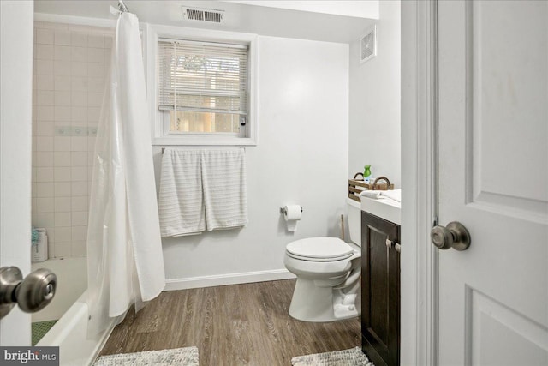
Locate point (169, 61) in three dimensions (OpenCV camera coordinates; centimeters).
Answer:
(-84, -99, 239)

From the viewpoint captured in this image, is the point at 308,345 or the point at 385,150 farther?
the point at 385,150

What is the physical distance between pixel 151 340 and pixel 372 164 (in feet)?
6.19

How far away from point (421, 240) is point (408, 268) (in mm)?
98

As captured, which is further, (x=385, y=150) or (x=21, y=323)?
(x=385, y=150)

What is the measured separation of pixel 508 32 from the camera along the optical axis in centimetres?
53

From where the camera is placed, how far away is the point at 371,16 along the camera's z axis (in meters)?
2.16

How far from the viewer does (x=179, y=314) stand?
6.44 ft

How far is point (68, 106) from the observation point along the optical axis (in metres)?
2.16

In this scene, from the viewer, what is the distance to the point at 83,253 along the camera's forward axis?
2207 millimetres

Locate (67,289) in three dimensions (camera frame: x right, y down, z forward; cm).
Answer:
(-140, 72, 199)

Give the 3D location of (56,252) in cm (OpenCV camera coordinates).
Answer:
(-159, 51, 216)

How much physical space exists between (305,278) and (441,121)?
1389 mm

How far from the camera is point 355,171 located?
255 cm

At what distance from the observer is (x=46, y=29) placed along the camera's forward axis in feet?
6.91

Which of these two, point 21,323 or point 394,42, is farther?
point 394,42

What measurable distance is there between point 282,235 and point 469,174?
6.73 feet

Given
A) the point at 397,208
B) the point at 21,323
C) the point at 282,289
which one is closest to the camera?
the point at 21,323

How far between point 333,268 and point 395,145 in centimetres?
93

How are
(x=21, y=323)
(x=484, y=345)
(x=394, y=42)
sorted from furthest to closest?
1. (x=394, y=42)
2. (x=484, y=345)
3. (x=21, y=323)

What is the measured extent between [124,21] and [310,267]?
182 centimetres

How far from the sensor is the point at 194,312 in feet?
6.51

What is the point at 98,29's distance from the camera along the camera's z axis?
2.21m
